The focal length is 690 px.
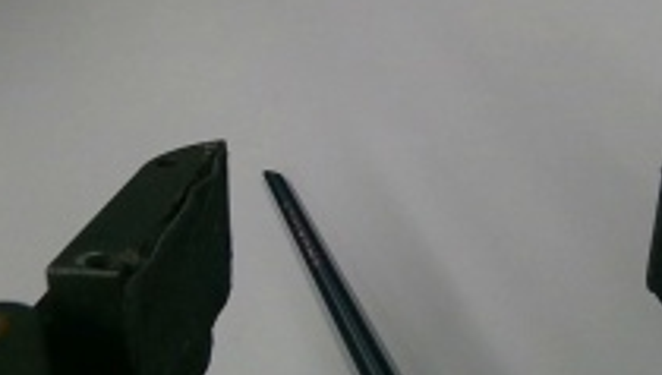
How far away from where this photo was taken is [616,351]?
0.171 m

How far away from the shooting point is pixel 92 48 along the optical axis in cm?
25.8

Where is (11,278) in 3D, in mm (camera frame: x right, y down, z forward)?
(-94, 27, 211)

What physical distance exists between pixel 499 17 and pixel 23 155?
169 millimetres

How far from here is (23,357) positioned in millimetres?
66

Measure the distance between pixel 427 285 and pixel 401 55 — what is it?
0.084 metres

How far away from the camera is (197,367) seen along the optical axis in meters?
0.088

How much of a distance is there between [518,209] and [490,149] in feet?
0.072

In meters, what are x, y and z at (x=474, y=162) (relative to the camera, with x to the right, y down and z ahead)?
(0.044, -0.008, 0.206)

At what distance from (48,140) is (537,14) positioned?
17.3 centimetres

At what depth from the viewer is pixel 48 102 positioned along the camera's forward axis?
24.7 centimetres

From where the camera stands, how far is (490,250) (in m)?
0.190

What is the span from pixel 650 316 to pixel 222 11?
180 millimetres

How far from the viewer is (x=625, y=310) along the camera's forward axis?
0.577 feet

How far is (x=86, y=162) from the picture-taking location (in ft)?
0.754

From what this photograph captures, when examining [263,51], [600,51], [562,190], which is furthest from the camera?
[263,51]

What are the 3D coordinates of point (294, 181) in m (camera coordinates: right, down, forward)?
(-0.011, -0.002, 0.213)

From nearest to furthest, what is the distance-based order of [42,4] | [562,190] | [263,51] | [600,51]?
[562,190], [600,51], [263,51], [42,4]

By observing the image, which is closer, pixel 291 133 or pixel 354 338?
pixel 354 338

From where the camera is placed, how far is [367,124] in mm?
219

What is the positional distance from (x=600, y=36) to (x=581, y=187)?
6.0 centimetres

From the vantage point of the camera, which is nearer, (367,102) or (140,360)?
(140,360)
